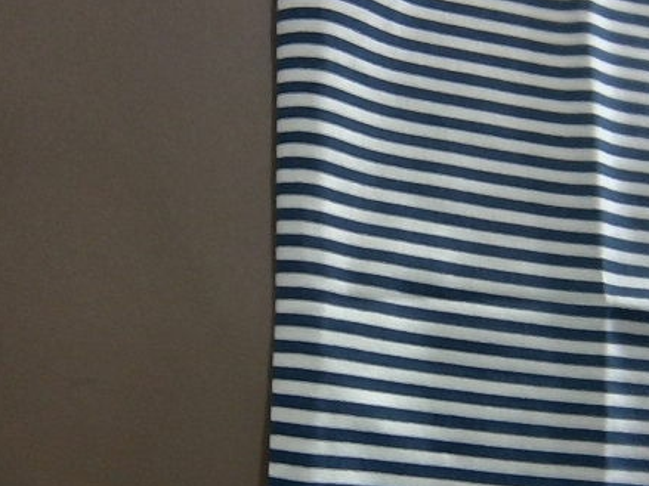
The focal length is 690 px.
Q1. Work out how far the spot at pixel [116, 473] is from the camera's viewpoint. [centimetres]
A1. 15.4 centimetres.

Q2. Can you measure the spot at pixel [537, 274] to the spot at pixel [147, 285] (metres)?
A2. 0.100 metres.

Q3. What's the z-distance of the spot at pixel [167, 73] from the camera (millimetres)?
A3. 173 millimetres.

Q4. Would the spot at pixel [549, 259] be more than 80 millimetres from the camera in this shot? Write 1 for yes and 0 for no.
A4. 1

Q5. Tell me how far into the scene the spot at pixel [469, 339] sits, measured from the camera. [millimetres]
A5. 176 millimetres.

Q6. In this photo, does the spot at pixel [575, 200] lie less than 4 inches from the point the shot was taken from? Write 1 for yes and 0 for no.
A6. 0

